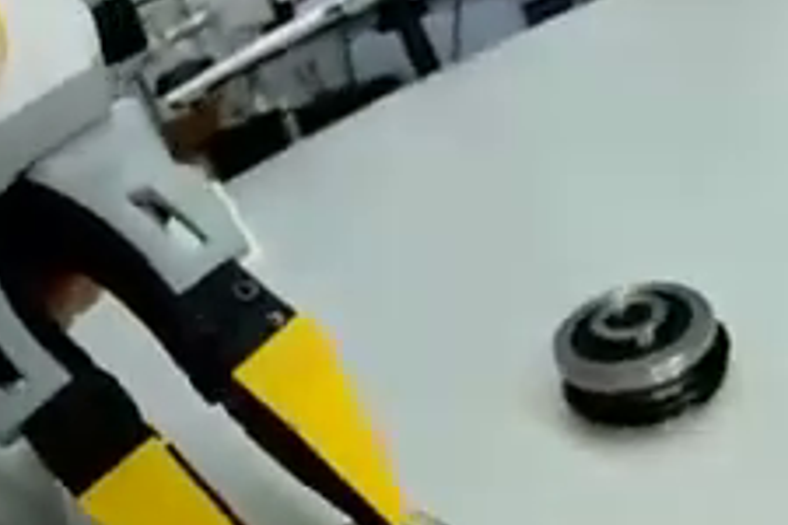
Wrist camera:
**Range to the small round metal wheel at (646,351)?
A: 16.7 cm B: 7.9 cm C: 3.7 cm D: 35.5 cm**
A

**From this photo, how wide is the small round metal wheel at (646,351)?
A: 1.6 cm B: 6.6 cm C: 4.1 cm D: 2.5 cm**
C

